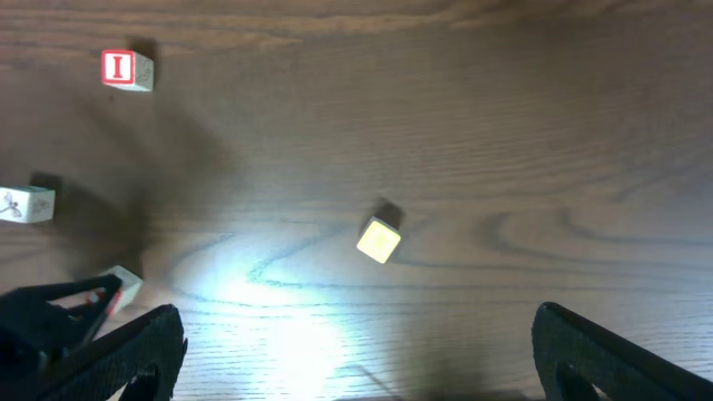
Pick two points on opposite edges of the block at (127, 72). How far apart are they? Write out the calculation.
Physical span: about 3.4 cm
Edges: (127, 50), (127, 89)
Span in pixels = 89 - 50 = 39 px
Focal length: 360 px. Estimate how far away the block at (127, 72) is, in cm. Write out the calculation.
Distance = focal length * physical span / span in pixels = 360 * 3.4 / 39 = 31.4 cm
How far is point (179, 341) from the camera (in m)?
0.10
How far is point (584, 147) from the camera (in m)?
0.35
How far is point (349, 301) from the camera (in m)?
0.37
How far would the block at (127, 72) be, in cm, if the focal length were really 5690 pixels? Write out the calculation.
Distance = focal length * physical span / span in pixels = 5690 * 3.4 / 39 = 496.1 cm
